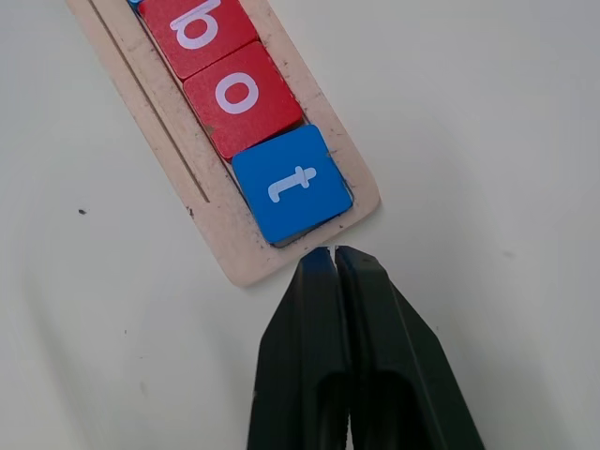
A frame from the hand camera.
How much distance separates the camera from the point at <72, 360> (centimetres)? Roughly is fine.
14 cm.
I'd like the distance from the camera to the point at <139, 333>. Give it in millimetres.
135 mm.
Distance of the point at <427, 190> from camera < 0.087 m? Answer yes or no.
No.
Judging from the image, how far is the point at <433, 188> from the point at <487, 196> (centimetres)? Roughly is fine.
2 cm.
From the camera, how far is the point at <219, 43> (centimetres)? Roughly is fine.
13 cm.
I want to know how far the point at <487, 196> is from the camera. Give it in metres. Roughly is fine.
0.14 m.
